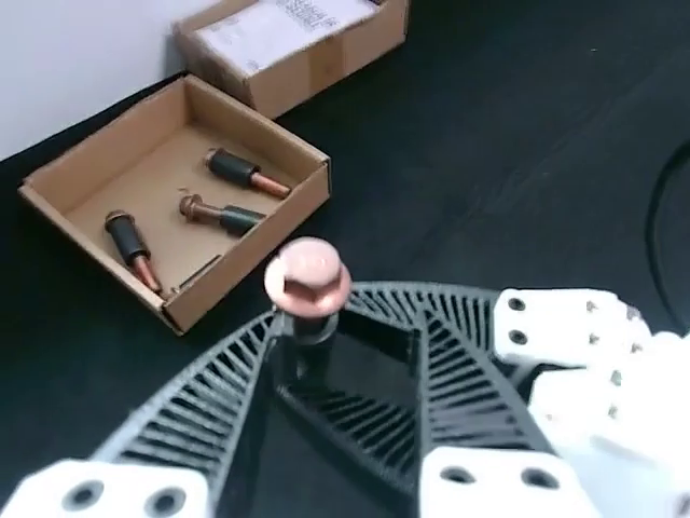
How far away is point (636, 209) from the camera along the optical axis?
1.237ft

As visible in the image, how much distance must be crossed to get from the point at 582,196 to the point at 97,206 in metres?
0.358

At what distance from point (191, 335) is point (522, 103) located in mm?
346

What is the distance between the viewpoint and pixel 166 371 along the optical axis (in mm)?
289

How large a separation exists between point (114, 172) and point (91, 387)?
0.505ft

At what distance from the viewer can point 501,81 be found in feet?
1.504

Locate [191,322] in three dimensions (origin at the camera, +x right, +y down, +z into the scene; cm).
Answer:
(-8.8, 4.3, 30.1)

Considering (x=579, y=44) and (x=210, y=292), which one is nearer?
(x=210, y=292)

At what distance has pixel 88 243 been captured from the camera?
0.308 meters

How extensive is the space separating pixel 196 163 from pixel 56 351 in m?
0.158

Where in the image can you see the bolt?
(307,278)

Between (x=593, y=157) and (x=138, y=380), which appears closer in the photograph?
(x=138, y=380)

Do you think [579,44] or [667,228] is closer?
[667,228]

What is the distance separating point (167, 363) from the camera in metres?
0.292

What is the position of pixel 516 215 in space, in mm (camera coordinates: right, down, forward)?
(137, -28, 368)

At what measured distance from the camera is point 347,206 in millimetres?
363

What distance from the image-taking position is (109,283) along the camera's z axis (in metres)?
0.324

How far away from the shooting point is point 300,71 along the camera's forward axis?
1.350ft
